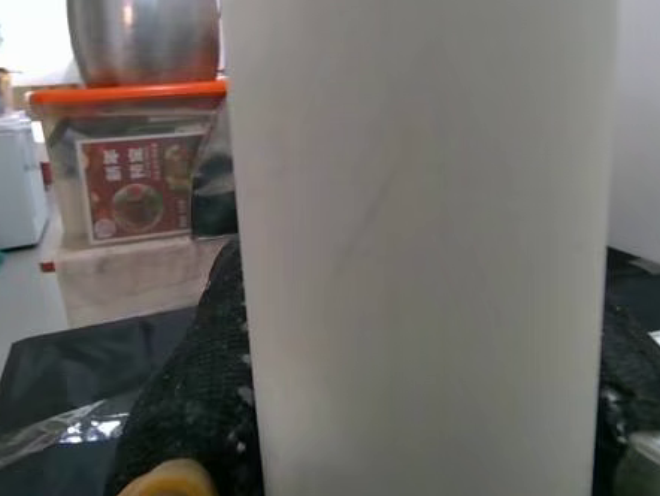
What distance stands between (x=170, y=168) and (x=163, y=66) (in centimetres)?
20.1

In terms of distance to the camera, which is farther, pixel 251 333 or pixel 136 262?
pixel 136 262

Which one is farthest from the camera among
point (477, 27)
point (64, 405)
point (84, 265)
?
point (84, 265)

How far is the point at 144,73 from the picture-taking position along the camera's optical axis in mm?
1142

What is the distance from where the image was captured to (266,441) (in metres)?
0.064

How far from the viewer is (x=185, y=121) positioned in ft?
3.748

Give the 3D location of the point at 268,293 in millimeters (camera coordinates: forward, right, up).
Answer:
(64, -6, -5)

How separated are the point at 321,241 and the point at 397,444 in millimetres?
21

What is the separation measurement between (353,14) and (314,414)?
3.9 cm

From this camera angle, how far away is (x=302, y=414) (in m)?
0.061

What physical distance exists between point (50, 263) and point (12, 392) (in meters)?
0.502

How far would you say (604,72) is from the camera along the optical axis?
0.059 meters

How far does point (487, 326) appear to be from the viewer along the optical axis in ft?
0.199

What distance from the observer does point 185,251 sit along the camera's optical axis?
115.4 cm

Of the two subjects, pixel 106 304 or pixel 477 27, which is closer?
pixel 477 27

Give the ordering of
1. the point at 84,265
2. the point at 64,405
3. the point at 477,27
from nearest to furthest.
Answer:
the point at 477,27 < the point at 64,405 < the point at 84,265

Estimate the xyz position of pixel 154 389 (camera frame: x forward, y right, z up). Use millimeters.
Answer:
(67, -19, -15)

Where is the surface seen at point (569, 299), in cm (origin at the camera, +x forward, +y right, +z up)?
(6.3, 2.5, -0.5)

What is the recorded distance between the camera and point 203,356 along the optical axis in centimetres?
6.9

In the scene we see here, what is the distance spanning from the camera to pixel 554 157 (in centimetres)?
5.8

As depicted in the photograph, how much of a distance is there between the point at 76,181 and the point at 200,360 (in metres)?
1.153

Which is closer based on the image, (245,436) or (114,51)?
(245,436)

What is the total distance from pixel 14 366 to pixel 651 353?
750 mm
